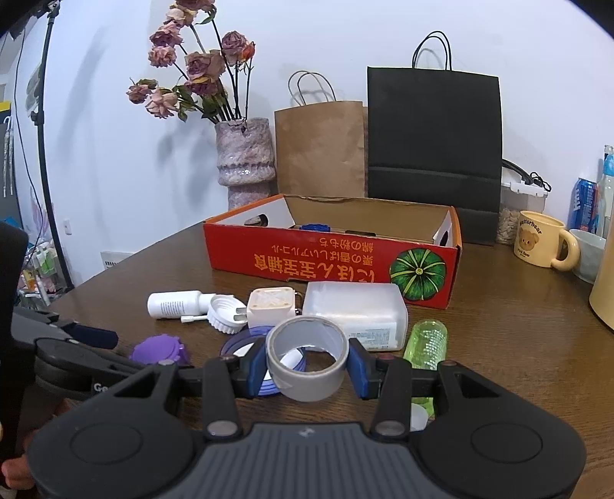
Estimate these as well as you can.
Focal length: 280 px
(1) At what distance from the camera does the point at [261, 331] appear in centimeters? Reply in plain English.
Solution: The distance from the camera to the point at [261, 331] is 25 cm.
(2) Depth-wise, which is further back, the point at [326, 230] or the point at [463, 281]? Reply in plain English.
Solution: Looking at the point at [326, 230] and the point at [463, 281], the one further back is the point at [326, 230].
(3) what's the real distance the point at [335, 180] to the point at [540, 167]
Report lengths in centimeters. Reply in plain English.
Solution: The distance from the point at [335, 180] to the point at [540, 167] is 49 cm.
